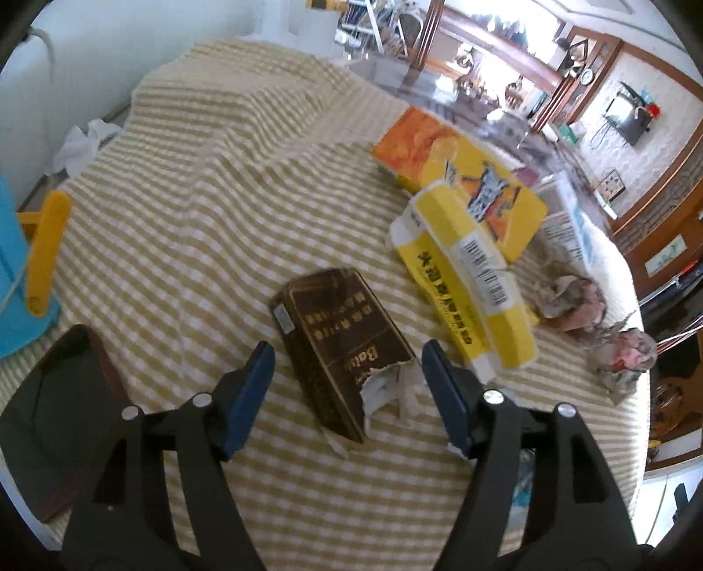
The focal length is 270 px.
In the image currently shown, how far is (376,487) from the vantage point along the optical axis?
0.107m

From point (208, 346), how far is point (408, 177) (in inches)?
6.48

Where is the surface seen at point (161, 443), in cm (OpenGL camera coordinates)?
(-5.6, -5.0, -5.5)

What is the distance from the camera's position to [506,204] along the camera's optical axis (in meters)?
0.169

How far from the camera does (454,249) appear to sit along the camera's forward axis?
0.470ft

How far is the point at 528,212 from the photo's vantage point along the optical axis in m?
0.167

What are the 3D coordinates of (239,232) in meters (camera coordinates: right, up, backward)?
(-0.066, 0.026, -0.152)

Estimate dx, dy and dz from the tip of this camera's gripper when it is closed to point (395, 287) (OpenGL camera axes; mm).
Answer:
(29, 28, -37)

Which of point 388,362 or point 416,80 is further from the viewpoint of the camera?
point 416,80

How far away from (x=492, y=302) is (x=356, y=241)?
93mm

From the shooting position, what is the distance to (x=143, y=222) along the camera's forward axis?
5.68 inches

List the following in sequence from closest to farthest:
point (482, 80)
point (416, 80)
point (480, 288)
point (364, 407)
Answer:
point (364, 407)
point (480, 288)
point (416, 80)
point (482, 80)

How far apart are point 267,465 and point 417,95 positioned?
1.594ft

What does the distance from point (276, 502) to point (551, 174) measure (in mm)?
570

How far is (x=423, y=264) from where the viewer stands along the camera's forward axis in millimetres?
165

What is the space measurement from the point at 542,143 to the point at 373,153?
561 millimetres

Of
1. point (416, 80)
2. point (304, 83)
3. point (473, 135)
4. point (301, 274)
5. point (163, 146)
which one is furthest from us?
point (416, 80)

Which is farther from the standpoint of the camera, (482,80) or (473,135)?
(482,80)

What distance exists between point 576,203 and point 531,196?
83 mm

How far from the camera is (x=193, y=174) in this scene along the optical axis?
17.2 centimetres

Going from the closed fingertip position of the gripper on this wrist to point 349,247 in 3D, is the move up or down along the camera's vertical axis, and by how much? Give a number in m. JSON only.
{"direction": "up", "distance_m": 0.053}

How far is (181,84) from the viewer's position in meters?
0.175

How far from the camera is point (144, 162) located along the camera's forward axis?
0.169 meters

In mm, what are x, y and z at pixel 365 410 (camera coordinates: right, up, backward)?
(8, -63, -116)

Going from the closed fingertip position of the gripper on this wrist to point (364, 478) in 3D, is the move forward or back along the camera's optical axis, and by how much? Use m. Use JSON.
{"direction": "back", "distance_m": 0.022}

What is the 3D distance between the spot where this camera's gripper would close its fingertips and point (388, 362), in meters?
0.021
